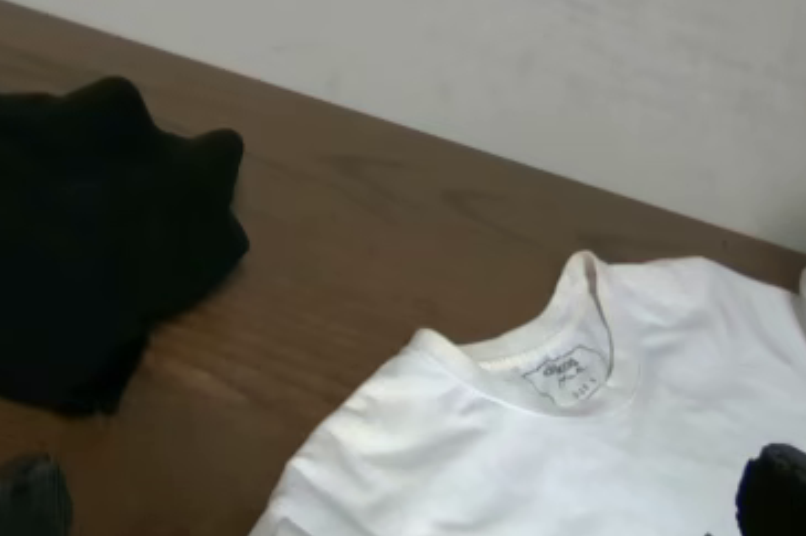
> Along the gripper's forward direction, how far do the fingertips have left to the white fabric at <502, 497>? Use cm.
15.4 cm in the pointing direction.
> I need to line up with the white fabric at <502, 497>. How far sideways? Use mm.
Should be 41 mm right.
